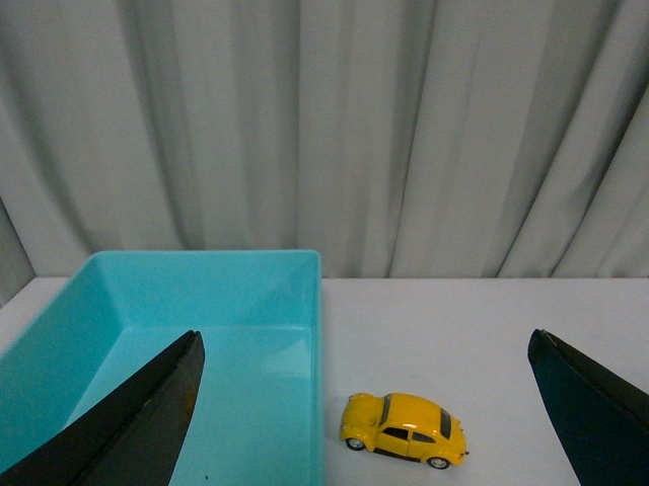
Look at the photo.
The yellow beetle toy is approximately 5.2 cm in width.
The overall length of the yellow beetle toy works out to 10.5 cm.
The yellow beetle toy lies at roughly 32.7 cm from the camera.
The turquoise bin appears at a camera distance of 32.4 cm.
